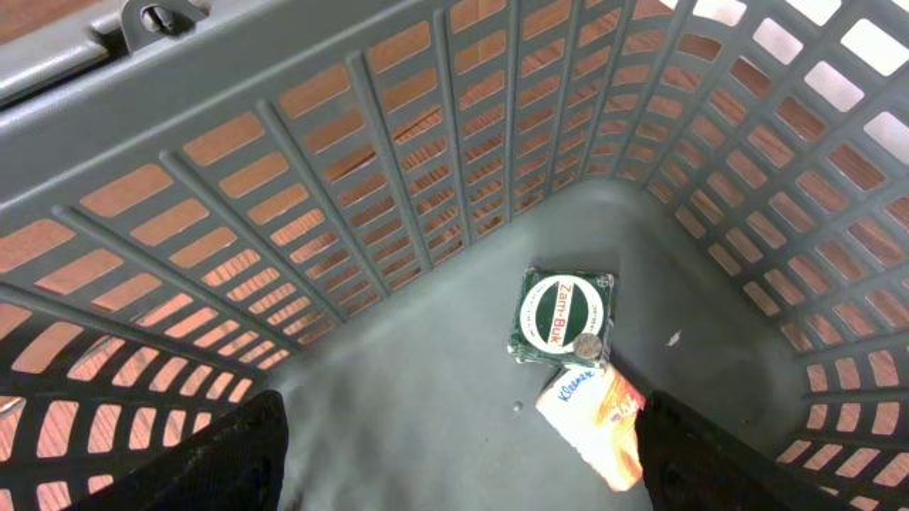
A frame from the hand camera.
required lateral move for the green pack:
right
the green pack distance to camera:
0.31 m
